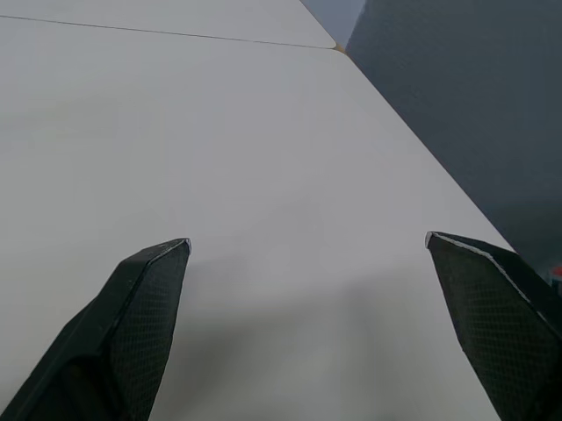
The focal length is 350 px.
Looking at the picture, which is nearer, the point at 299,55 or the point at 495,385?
the point at 495,385

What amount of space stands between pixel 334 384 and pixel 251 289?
40 mm

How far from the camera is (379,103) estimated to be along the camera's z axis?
24.9 cm

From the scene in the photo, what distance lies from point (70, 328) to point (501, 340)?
0.082m

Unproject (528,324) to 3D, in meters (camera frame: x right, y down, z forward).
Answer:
(0.045, 0.020, 0.061)

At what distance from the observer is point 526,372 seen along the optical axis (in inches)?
2.42

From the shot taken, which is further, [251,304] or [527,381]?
[251,304]

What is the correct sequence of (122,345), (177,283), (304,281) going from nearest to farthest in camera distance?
(122,345) < (177,283) < (304,281)

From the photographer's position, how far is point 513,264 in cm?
6.9

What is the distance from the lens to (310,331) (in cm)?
11.8

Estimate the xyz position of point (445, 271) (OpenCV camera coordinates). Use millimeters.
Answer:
(45, 16, 91)

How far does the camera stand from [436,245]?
0.095 m

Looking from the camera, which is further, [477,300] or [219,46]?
[219,46]

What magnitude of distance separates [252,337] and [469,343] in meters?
0.061

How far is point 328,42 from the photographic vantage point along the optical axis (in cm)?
29.4

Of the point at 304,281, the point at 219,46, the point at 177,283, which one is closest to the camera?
the point at 177,283

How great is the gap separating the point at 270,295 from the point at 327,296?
0.022 metres

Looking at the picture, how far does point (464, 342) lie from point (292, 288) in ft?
0.194

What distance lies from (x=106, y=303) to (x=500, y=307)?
0.076 meters

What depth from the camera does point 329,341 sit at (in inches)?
4.60

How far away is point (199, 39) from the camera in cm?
23.2

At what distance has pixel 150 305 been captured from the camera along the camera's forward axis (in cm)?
7.3

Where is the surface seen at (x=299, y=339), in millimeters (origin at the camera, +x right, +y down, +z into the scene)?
(8, 43, 115)
